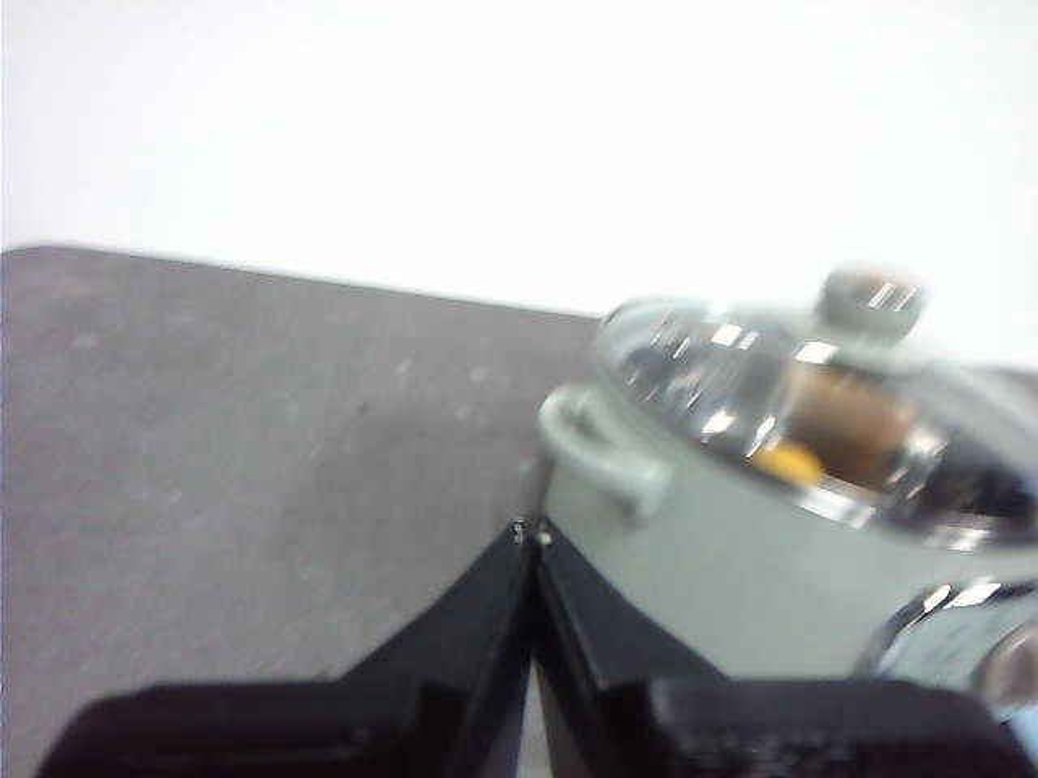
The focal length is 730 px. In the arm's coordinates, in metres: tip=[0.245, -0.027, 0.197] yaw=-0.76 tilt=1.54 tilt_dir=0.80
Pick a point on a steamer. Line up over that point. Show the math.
Steamer: at (763, 559)
Where the gripper would land: below the picture
Offset right in the picture ≈ 0.106 m
Offset up in the picture ≈ 0.123 m
Picture right, in the arm's axes = (cos(yaw), sin(yaw)) = (cos(-0.76), sin(-0.76)) = (0.725, -0.689)
Picture up, in the arm's axes = (-sin(yaw), cos(yaw)) = (0.689, 0.725)
Move = offset right × picture right + offset up × picture up = 0.106 × (0.725, -0.689) + 0.123 × (0.689, 0.725) = (0.162, 0.016) m
Target = tip + move = (0.245, -0.027) + (0.162, 0.016) = (0.407, -0.011) m
Distance to move = √(0.162² + 0.016²) = 0.163 m
Lined up before moving (within 0.02 m)? 0.163 ≥ 0.02, so no
